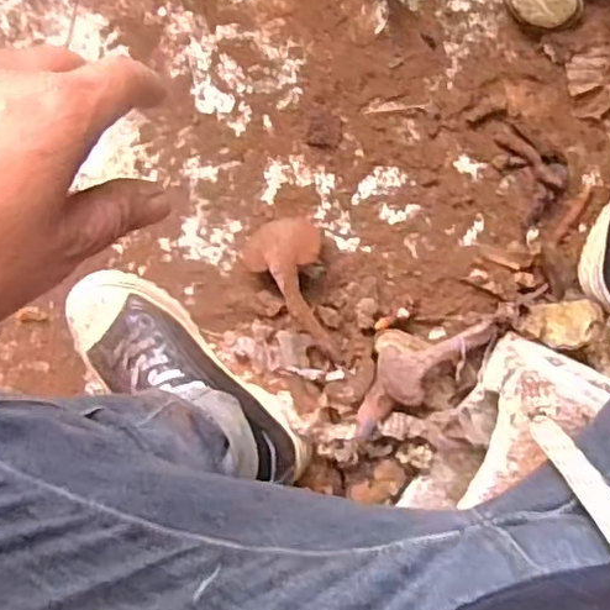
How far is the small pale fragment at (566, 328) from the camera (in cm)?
56.3
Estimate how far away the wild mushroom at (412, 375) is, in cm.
56.0
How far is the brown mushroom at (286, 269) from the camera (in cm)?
57.5
